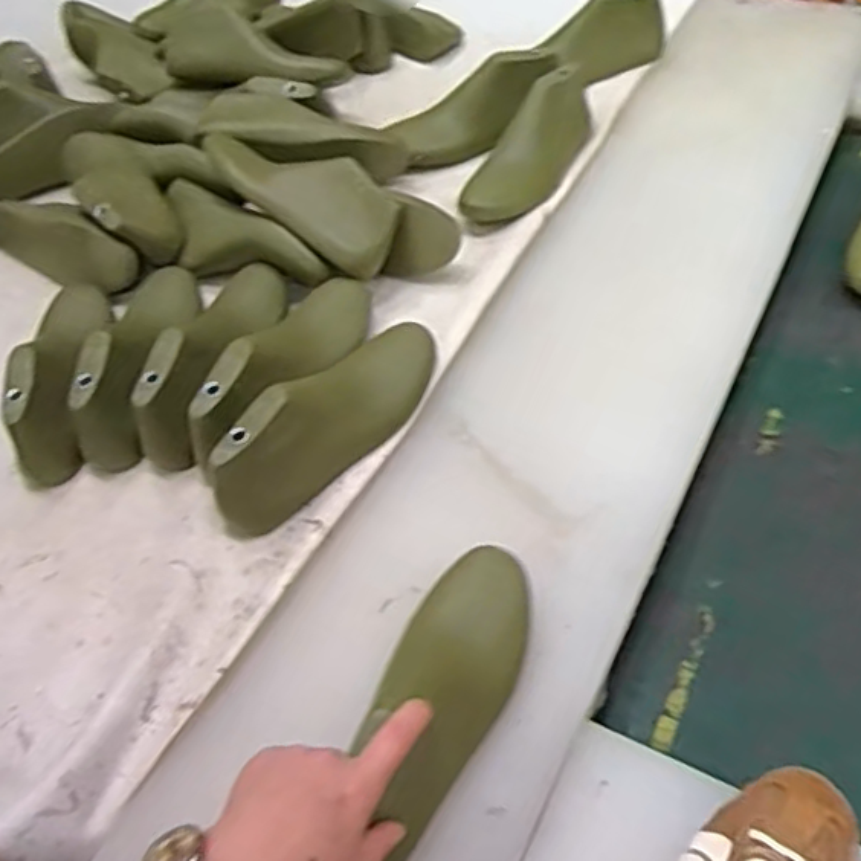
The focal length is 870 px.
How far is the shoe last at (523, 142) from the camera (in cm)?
96.6
